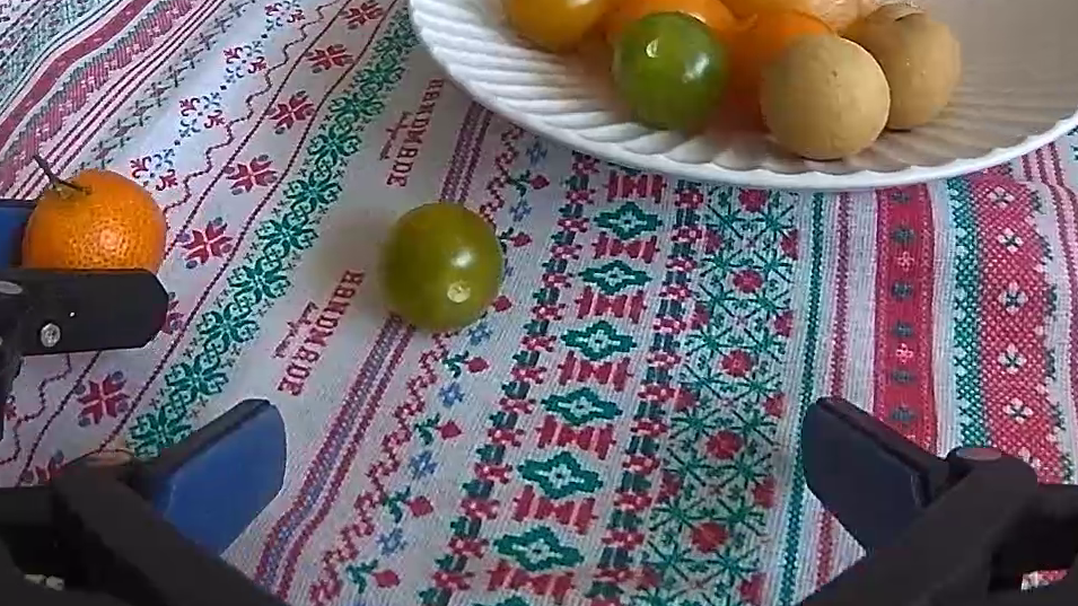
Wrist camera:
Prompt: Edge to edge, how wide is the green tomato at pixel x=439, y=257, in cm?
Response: 2.8 cm

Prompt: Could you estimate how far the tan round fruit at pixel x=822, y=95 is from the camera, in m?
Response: 0.161 m

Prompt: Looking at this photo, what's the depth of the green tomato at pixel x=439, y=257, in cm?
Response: 18.3 cm

